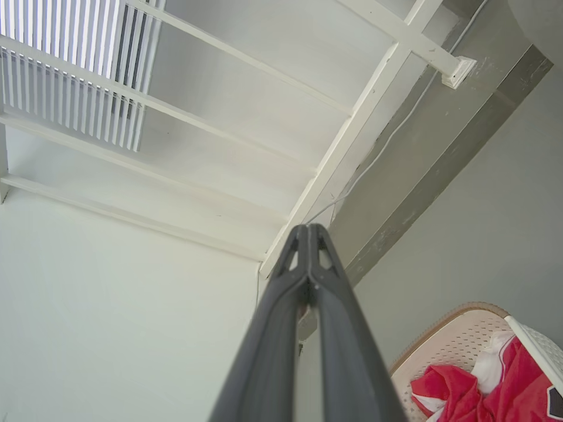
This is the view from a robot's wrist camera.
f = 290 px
Can you tell me whether the spot at pixel (428, 312) or the spot at pixel (124, 358) is closer to the camera? Answer in a sentence.
Answer:
Of the spot at pixel (428, 312) and the spot at pixel (124, 358), the lower depth value goes to the spot at pixel (428, 312).
What's the as-the-crow-flies distance from the spot at pixel (436, 106) to the spot at pixel (163, 198)? (Unit: centimeters) Answer in a sentence.
Answer:
The distance from the spot at pixel (436, 106) to the spot at pixel (163, 198) is 88.7 cm.
how far between the spot at pixel (124, 358) and the spot at pixel (50, 380)
(Unit: centimeters) Answer in a sentence.
Answer:
The distance of the spot at pixel (124, 358) from the spot at pixel (50, 380) is about 20.0 cm.
From the camera's viewpoint, is the spot at pixel (373, 282) closer in than the spot at pixel (163, 198)? Return a boolean.
Answer:
True
The spot at pixel (50, 380) vs the spot at pixel (436, 106): how much deeper into the scene is the first? (Unit: centimeters) Answer in a sentence.
Answer:
Compared with the spot at pixel (436, 106), the spot at pixel (50, 380) is farther from the lens by 12.7 cm.
Under 50 cm from the camera, the spot at pixel (264, 114)? Return a boolean.
Answer:
False
